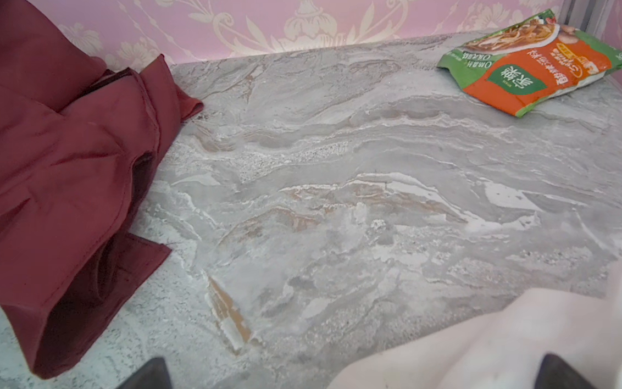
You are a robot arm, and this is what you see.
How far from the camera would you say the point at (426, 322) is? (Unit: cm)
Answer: 19 centimetres
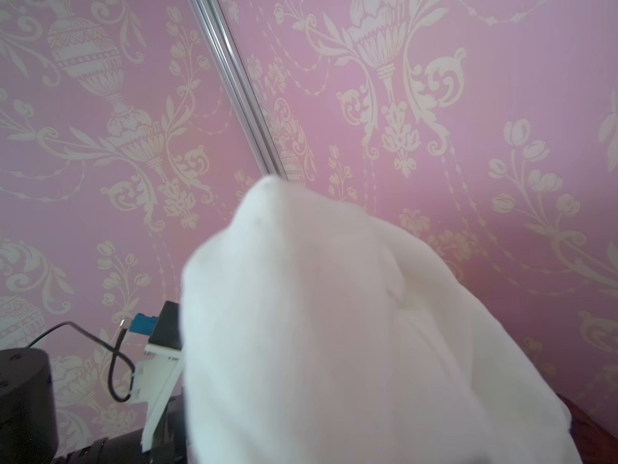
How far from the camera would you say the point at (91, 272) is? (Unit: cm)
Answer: 44 centimetres
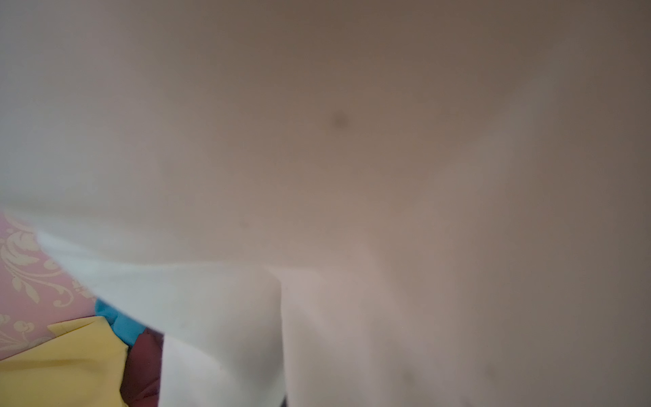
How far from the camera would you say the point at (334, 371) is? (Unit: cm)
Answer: 7 centimetres
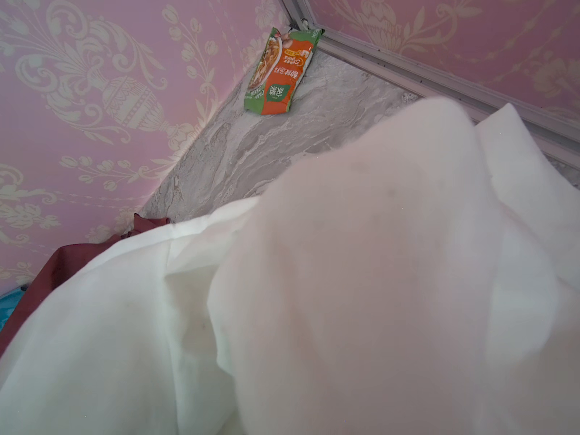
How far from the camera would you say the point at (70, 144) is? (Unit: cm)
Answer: 42 centimetres
